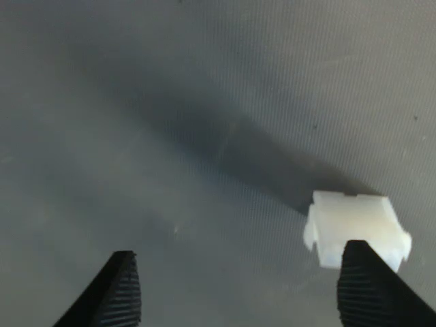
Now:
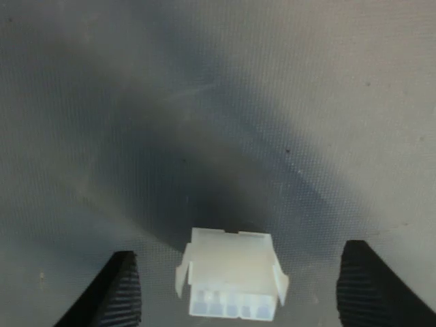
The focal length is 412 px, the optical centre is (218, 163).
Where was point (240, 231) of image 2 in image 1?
[358, 194]
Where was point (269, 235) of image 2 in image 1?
[387, 198]
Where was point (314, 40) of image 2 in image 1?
out of view
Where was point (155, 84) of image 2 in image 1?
[297, 55]
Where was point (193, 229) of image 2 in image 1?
[315, 192]
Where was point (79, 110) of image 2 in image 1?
[224, 80]
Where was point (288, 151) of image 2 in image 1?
[416, 118]
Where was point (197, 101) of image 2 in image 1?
[334, 71]
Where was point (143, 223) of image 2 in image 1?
[267, 185]
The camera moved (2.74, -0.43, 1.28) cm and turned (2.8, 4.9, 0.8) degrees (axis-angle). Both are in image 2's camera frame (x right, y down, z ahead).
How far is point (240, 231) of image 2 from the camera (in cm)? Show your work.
Match in image 1: (358, 194)
Lens distortion: small
Corrected for the turn = (358, 194) rotated by (-2.8, -4.9, -0.8) degrees = (321, 212)
Shift in x = 321 − 240 = 81 px
Pixels from centre = 321 − 218 = 103 px
Depth = (focal length × move right − pixels from centre × move ahead) / shift = (412 × 2.74 − 103 × 1.28) / 81 = (1128.88 − 131.84) / 81 = 997.04 / 81 = 12.3 cm
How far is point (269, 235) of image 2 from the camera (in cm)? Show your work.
Match in image 1: (387, 198)
Lens distortion: small
Corrected for the turn = (387, 198) rotated by (-2.8, -4.9, -0.8) degrees = (348, 215)
Shift in x = 348 − 269 = 79 px
Pixels from centre = 348 − 218 = 130 px
Depth = (focal length × move right − pixels from centre × move ahead) / shift = (412 × 2.74 − 130 × 1.28) / 79 = (1128.88 − 166.4) / 79 = 962.48 / 79 = 12.2 cm
